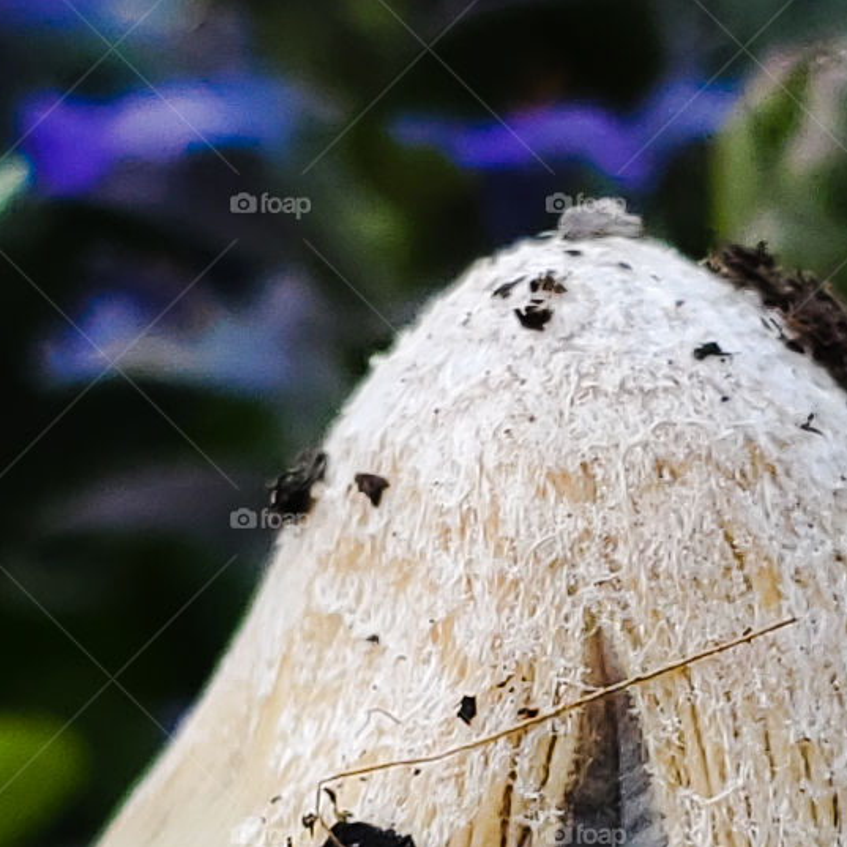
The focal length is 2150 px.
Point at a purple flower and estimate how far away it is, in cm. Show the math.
Pixel: (581, 134)
Endpoints: (406, 145), (726, 114)
Size in the image = √((726 − 406)² + (145 − 114)²) = 321 px
True size ≈ 1.6 cm
Distance = focal length × true size ÷ size in the image = 2150 × 1.6 ÷ 321 = 10.7 cm
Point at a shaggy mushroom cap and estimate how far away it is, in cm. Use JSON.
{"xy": [633, 813], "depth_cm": 7.4}
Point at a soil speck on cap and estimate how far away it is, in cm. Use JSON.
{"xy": [814, 317], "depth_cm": 8.1}
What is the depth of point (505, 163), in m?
0.106
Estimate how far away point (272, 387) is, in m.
0.107
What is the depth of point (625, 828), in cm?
7.4
